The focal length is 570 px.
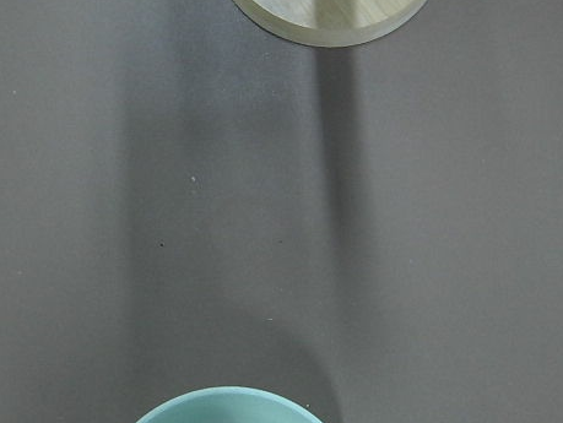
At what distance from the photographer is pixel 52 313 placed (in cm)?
32.4

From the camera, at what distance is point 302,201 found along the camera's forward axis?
1.136 ft

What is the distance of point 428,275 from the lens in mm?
342

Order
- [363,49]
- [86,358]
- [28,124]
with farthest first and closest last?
[363,49]
[28,124]
[86,358]

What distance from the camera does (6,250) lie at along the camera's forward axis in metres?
0.330

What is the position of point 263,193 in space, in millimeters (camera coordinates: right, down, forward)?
(-11, -11, 346)

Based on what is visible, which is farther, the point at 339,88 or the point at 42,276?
the point at 339,88

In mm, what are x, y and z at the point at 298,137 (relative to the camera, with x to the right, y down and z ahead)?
(10, -45, 354)

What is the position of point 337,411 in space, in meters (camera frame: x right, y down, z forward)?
(0.033, 0.115, 0.324)

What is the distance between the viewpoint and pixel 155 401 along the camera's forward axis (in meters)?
0.319

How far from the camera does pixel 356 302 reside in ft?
1.104

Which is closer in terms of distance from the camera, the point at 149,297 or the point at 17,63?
the point at 149,297

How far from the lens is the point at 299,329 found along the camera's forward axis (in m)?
0.332

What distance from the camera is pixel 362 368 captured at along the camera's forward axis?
330mm

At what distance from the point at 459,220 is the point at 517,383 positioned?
0.330 feet

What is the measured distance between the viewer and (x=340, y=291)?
0.337 m

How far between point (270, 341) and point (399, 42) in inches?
8.06

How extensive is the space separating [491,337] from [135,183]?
0.231 meters

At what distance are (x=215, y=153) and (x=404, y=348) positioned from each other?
0.162 m

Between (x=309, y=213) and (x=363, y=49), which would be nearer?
(x=309, y=213)

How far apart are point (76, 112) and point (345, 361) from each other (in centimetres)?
22.2

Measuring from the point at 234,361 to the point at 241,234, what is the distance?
7.5 centimetres

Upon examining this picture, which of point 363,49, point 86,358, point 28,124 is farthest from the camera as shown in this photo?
point 363,49
